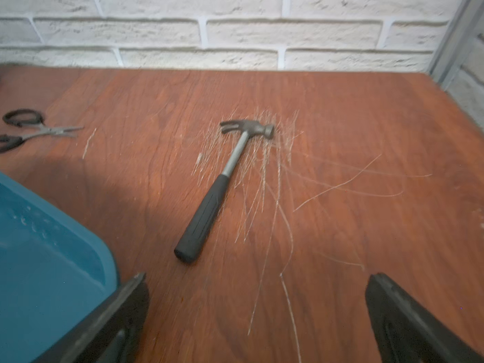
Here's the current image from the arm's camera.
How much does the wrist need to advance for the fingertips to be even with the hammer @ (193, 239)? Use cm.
7.6 centimeters
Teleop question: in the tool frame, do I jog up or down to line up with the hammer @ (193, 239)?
down
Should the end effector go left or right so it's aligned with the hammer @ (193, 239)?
left
